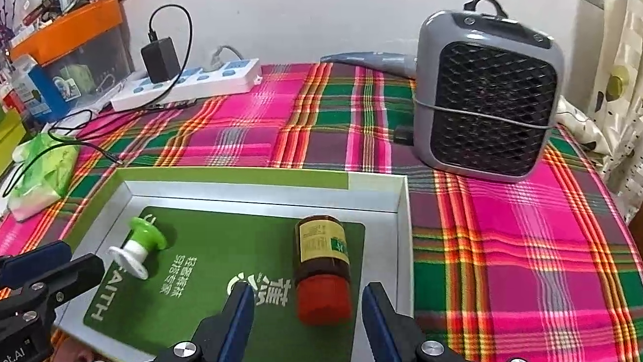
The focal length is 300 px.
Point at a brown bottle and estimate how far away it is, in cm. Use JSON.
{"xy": [323, 264], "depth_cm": 15.2}
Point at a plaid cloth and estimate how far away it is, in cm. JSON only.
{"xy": [529, 239], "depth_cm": 18.0}
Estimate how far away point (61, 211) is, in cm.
25.9
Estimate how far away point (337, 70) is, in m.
0.407
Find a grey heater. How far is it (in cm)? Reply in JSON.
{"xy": [487, 96], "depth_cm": 16.9}
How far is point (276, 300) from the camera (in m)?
0.173
